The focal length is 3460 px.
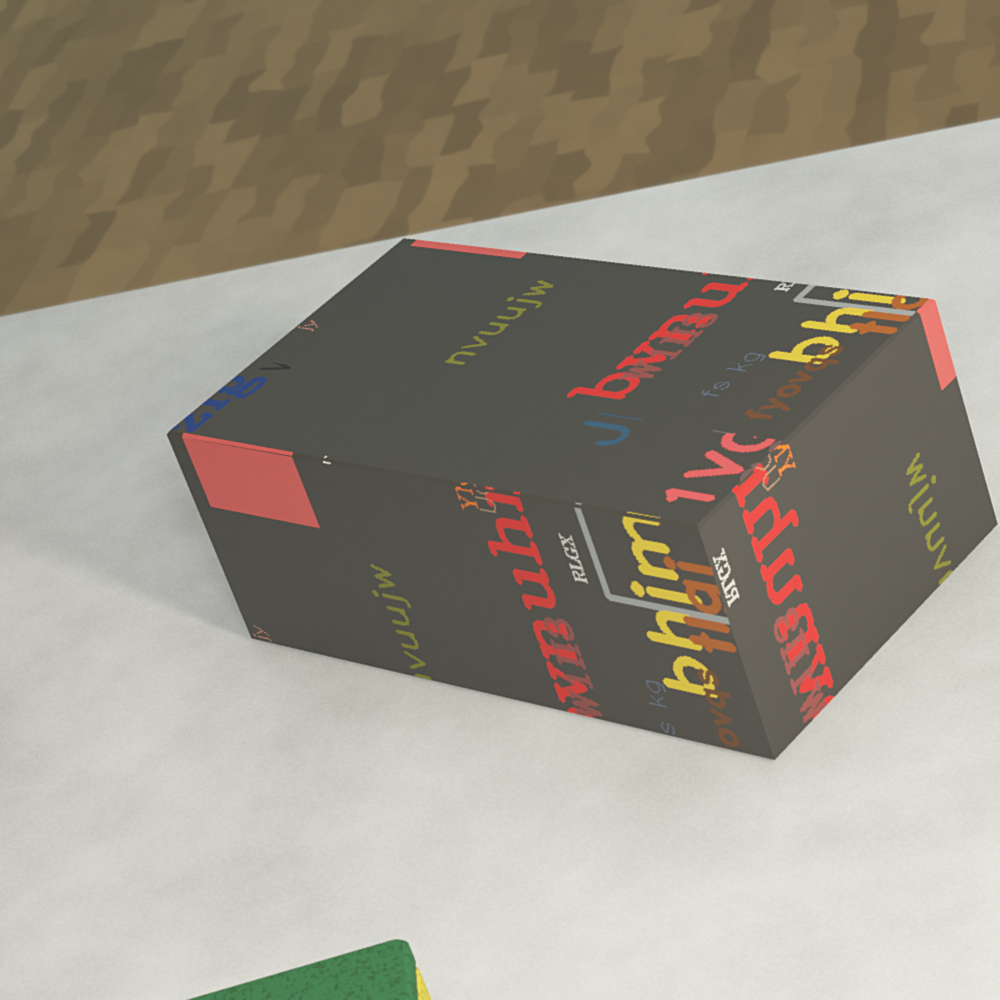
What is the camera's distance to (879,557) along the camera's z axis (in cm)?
78.1

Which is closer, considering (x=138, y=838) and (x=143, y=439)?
(x=138, y=838)

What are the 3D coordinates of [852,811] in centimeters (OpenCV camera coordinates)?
(7.5, 6.7, 74.0)

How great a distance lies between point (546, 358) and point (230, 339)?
22.8 centimetres

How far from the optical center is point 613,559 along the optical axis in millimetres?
758

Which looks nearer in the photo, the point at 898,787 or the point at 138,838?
the point at 898,787

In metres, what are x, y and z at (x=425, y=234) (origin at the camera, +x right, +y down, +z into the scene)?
(-0.022, -0.080, 1.044)

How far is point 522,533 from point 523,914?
0.284 feet

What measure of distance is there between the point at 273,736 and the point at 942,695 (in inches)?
6.61

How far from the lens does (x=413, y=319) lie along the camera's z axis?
2.802ft

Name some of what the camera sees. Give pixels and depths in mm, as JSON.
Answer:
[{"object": "box", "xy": [594, 485], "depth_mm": 759}]

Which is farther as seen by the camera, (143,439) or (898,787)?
(143,439)

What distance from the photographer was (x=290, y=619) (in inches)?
33.76

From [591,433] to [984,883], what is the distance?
0.142 meters

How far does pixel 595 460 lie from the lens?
0.768 metres

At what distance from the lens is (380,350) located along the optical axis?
845 mm

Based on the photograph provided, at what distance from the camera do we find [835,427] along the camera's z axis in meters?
0.763

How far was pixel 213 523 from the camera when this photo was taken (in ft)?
2.803
